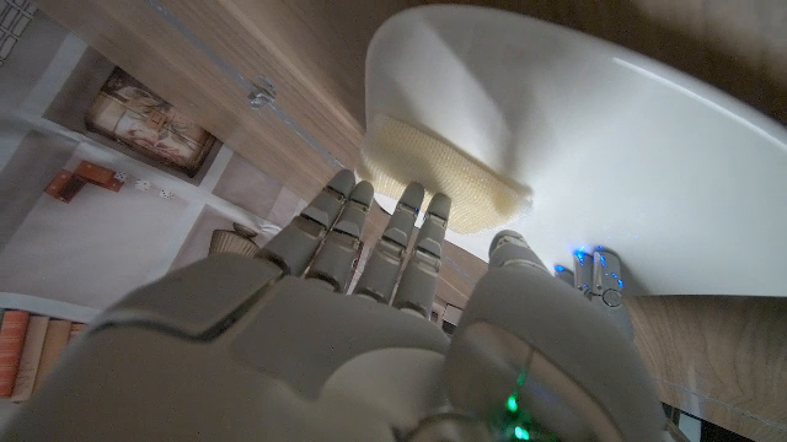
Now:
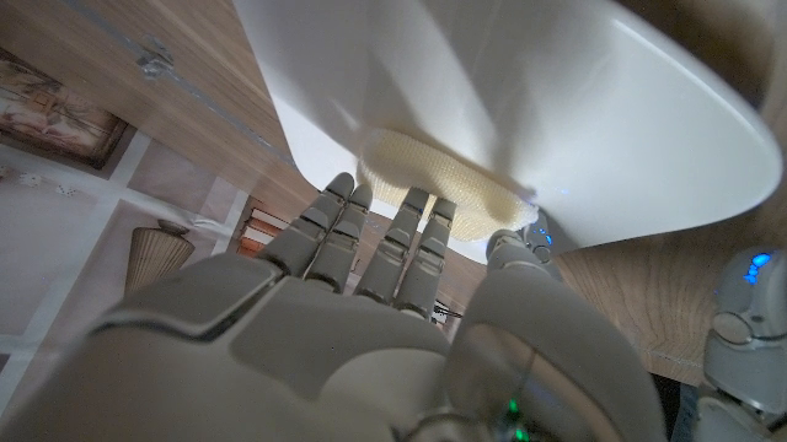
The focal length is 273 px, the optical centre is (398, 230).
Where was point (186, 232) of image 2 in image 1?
[254, 236]
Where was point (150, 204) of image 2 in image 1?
[228, 209]
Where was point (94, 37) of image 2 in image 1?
[212, 73]
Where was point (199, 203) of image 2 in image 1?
[267, 210]
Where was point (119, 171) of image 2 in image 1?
[207, 179]
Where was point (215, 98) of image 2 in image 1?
[303, 125]
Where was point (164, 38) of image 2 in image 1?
[273, 78]
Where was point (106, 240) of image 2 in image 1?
[192, 238]
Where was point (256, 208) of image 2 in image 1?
hidden
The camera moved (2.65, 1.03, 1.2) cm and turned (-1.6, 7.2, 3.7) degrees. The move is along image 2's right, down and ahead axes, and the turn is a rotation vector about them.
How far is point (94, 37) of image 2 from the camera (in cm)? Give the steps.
Same point in image 1: (212, 73)
Lens distortion: small, but non-square pixels can throw off triangulation
Depth ≈ 21.0 cm
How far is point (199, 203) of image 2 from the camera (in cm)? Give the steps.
Same point in image 1: (267, 210)
Lens distortion: small
Corrected for the turn = (267, 210) rotated by (1.6, -7.2, -3.7) degrees = (220, 211)
Parallax in x = 220 - 199 = 21 px
Pixels from centre = 220 - 398 = -178 px
Depth = (focal length × move right - pixels from centre × move ahead) / parallax = (273 × 2.65 - (-178) × 1.2) / 21 = (723.45 - (-213.6)) / 21 = 937.05 / 21 = 44.6 cm
